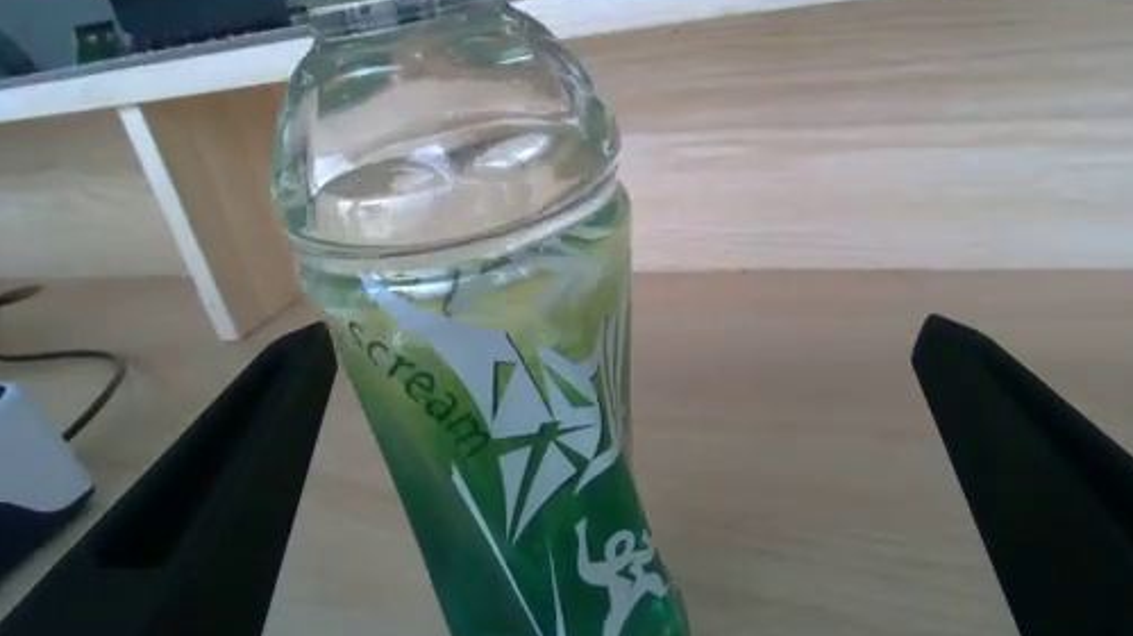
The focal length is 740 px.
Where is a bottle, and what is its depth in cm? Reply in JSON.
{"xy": [450, 191], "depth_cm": 12.2}
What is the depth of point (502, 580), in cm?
16.2
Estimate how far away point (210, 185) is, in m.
0.48
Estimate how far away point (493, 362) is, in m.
0.13
